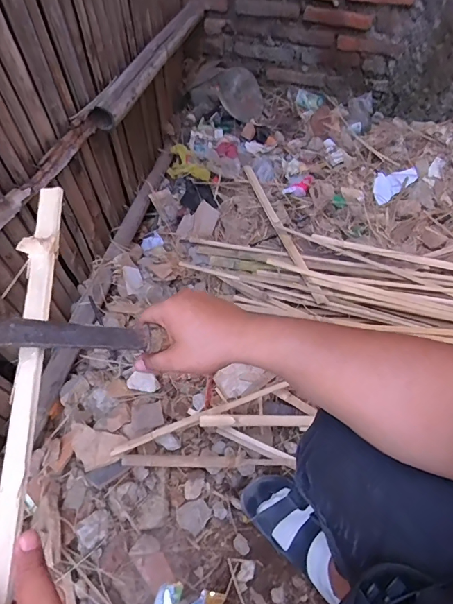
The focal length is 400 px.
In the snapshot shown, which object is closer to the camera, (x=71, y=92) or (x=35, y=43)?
(x=35, y=43)

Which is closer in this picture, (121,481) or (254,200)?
(121,481)

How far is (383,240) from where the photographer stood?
1066mm

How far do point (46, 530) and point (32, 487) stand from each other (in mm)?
83

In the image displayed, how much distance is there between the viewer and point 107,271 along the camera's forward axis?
924mm

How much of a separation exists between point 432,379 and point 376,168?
1042mm

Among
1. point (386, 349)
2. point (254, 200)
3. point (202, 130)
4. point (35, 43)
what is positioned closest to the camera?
point (386, 349)

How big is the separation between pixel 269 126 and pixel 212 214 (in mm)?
433

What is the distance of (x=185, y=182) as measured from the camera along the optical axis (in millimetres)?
1187

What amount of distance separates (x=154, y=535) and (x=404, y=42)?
1503mm

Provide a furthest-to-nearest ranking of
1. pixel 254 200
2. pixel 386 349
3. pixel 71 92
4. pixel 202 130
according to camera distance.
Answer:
pixel 202 130 > pixel 254 200 > pixel 71 92 > pixel 386 349

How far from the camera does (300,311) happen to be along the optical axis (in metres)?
0.885

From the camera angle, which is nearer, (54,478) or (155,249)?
(54,478)

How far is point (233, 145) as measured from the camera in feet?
4.173

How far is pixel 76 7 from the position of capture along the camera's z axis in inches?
30.60

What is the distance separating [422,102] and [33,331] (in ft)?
4.834

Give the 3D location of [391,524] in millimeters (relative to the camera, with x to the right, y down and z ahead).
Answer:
(154, 208, 370)

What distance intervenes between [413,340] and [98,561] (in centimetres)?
60.7

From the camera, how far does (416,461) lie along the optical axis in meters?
0.352

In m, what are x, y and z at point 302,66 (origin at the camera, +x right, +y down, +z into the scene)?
(0.260, -0.807, 1.370)

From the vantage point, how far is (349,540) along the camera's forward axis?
15.50 inches

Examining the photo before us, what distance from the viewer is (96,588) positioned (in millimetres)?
624

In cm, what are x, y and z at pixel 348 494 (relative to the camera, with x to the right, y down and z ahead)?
(12.2, 19.1, 39.5)
